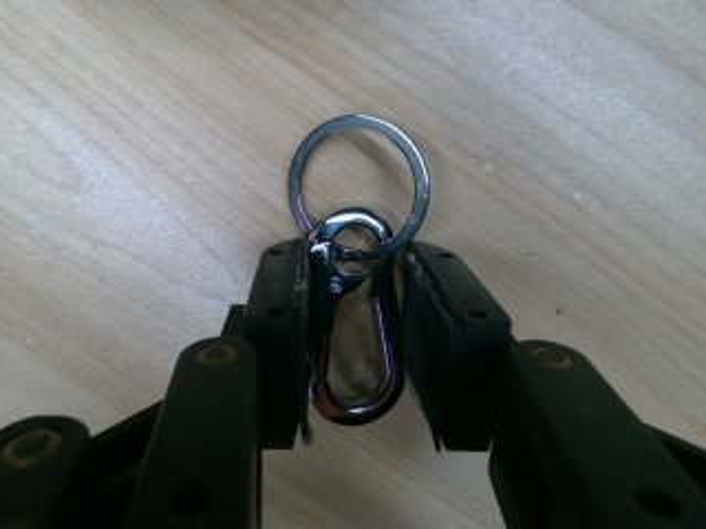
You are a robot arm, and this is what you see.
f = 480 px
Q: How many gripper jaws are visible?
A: Two jaws
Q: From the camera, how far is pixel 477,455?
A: The camera is 12 cm from pixel 477,455.
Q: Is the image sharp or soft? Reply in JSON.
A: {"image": "soft"}
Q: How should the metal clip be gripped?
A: Close the jaws evenly on its two long sides and hold firmly, as the polished metal may slip.
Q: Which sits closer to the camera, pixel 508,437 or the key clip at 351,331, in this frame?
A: Pixel 508,437 is nearer the lens.
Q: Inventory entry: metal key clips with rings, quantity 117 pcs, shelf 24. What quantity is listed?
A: The listed quantity is 117 pcs.
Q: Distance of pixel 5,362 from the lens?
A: Looks like 11 cm.
